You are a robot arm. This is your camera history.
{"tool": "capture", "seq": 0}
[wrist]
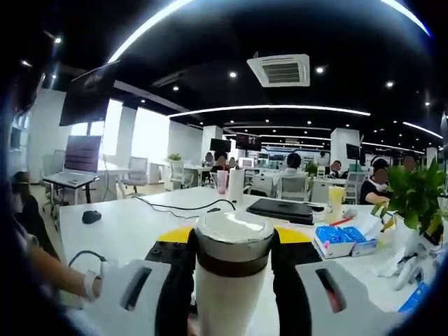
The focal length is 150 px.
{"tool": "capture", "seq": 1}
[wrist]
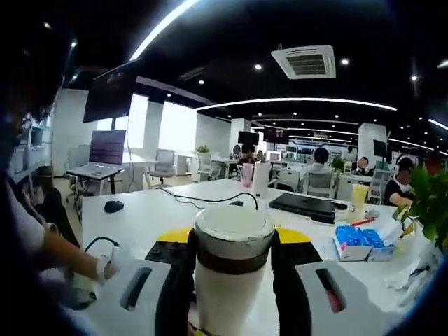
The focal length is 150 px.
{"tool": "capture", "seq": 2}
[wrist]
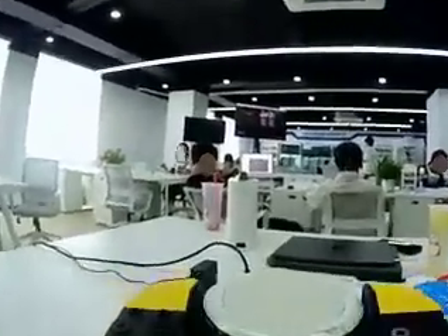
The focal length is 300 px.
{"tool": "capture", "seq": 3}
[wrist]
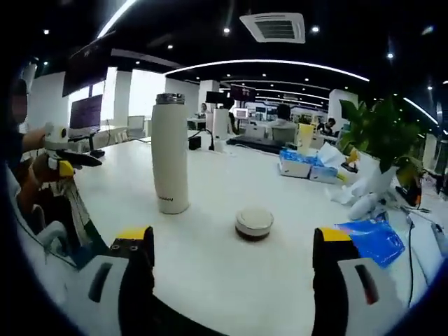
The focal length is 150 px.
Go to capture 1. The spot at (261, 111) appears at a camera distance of 551 centimeters.
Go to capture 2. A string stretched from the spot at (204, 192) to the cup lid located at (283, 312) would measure 107 centimeters.
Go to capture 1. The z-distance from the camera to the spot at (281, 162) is 313 centimeters.
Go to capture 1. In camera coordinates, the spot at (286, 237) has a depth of 9 centimeters.
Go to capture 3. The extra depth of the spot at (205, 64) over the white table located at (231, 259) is 367 centimeters.
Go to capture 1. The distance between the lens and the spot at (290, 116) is 519 centimeters.
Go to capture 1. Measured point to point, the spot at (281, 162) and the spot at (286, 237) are 322 centimeters apart.
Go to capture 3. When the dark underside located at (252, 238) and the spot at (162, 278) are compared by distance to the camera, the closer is the spot at (162, 278).
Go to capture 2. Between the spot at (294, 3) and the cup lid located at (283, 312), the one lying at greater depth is the spot at (294, 3).
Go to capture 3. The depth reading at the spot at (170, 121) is 20 centimeters.
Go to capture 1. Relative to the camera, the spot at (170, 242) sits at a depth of 8 centimeters.
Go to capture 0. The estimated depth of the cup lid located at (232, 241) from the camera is 8 centimeters.
